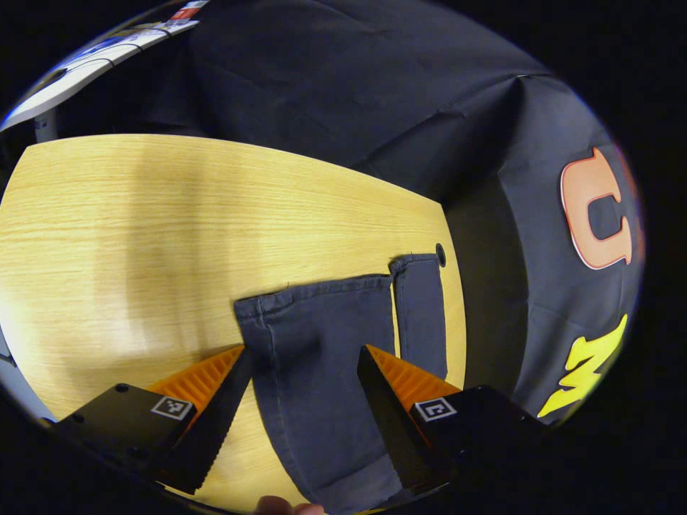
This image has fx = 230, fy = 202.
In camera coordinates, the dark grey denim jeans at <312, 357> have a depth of 18.4 cm.
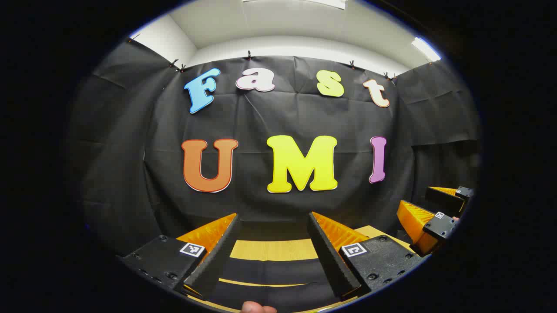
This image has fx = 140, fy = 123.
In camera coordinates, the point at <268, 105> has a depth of 64.2 cm.
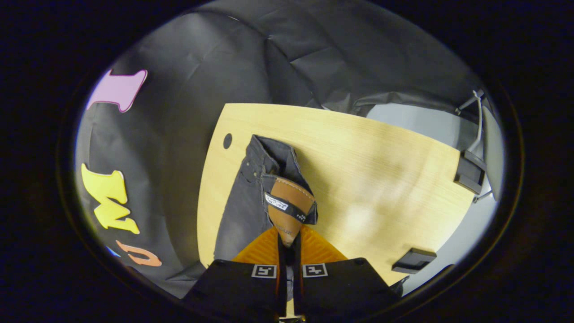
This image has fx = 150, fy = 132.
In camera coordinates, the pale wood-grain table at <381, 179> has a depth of 17.1 cm.
